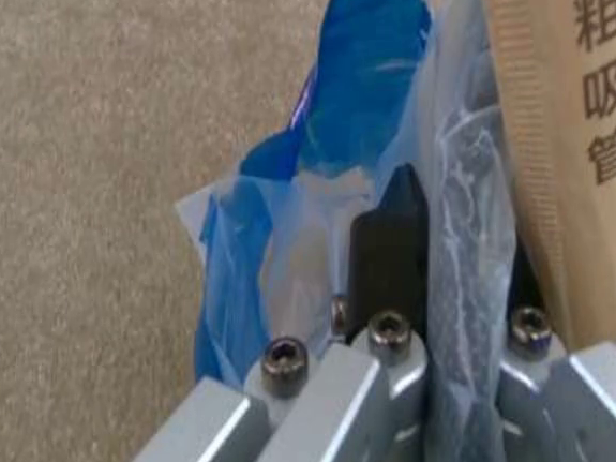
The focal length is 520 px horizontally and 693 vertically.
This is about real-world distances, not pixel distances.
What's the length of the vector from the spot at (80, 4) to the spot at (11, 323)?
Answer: 20.0 cm.
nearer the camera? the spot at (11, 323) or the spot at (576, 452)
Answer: The spot at (576, 452).
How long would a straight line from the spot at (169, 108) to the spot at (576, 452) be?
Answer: 38.8 cm.
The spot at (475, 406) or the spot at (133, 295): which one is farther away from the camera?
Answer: The spot at (133, 295).
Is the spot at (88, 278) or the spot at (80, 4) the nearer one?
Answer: The spot at (88, 278).
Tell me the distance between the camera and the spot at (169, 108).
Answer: 42.4 cm.
